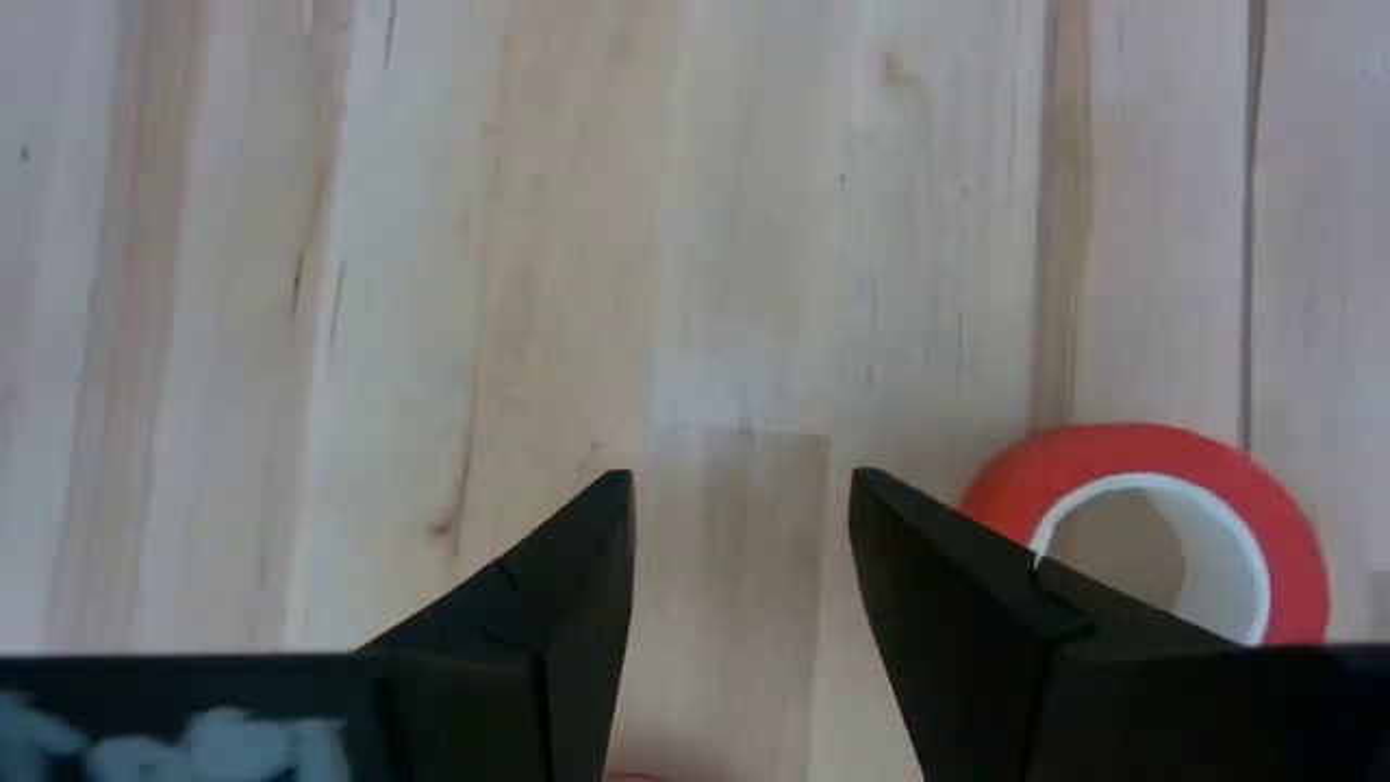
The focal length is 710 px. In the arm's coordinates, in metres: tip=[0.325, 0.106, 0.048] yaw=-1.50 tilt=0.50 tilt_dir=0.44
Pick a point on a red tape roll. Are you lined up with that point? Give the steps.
Red tape roll: at (1069, 457)
Going straight down, the gripper lands at: (784, 495)
Gap right in the image: about 0.056 m
Gap up in the image: about 0.008 m
Image right, in the arm's axes = (cos(yaw), sin(yaw)) = (cos(-1.50), sin(-1.50)) = (0.071, -0.997)
Image up, in the arm's axes = (-sin(yaw), cos(yaw)) = (0.997, 0.071)
Move = gap right * image right + gap up * image up = 0.056 * (0.071, -0.997) + 0.008 * (0.997, 0.071) = (0.012, -0.055) m
Target = tip + move = (0.325, 0.106) + (0.012, -0.055) = (0.337, 0.051) m
Length of the move = sqrt(0.012^2 + (-0.055)^2) = 0.056 m
Lined up (within 0.02 m)? 0.056 >= 0.02, so no
